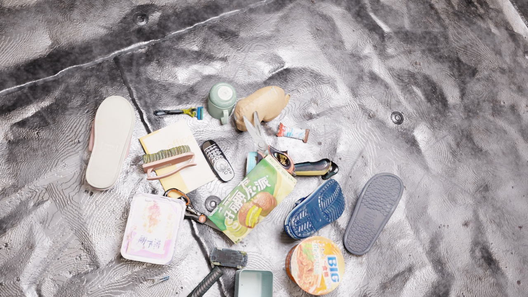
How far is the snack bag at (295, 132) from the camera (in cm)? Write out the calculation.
Edge pixels: (278, 129), (308, 136)
True size across the line of sight ≈ 9.7 cm
Size in pixels = √((308 − 278)² + (136 − 129)²) = 31 px
Focal length ≈ 380 px
Depth = focal length × true size ÷ size in pixels = 380 × 9.7 ÷ 31 = 118.9 cm
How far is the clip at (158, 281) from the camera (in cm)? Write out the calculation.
Edge pixels: (149, 279), (168, 276)
True size across the line of sight ≈ 5.2 cm
Size in pixels = √((168 − 149)² + (279 − 276)²) = 19 px
Depth = focal length × true size ÷ size in pixels = 380 × 5.2 ÷ 19 = 104.0 cm
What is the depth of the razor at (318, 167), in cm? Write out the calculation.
Edge pixels: (295, 174), (338, 166)
True size across the line of sight ≈ 13.0 cm
Size in pixels = √((338 − 295)² + (174 − 166)²) = 44 px
Depth = focal length × true size ÷ size in pixels = 380 × 13.0 ÷ 44 = 112.3 cm
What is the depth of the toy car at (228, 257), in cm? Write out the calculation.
Edge pixels: (209, 256), (247, 260)
True size across the line of sight ≈ 10.5 cm
Size in pixels = √((247 − 209)² + (260 − 256)²) = 38 px
Depth = focal length × true size ÷ size in pixels = 380 × 10.5 ÷ 38 = 105.0 cm
